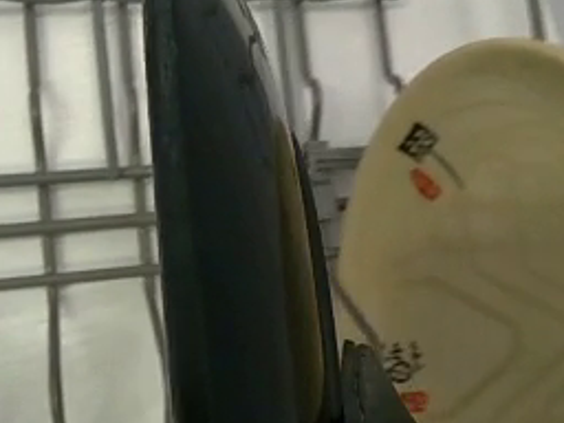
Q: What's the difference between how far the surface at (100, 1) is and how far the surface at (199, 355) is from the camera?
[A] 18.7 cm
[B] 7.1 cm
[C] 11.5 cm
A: A
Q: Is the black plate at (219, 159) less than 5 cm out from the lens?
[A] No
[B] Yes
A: A
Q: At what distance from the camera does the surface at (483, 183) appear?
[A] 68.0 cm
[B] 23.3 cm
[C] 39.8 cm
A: B
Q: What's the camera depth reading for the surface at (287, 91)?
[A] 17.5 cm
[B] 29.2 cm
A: B
